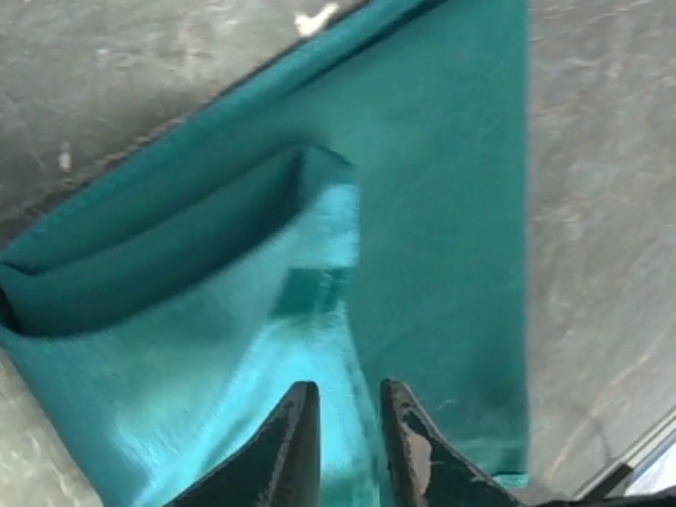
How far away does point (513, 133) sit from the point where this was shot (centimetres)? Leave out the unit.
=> 22.4
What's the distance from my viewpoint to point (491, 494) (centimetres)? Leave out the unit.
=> 8.5
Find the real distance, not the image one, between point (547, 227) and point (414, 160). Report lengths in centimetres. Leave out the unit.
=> 12.1
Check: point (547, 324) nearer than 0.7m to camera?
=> Yes
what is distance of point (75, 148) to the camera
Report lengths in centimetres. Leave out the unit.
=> 14.0
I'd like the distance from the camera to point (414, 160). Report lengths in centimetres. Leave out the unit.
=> 20.1
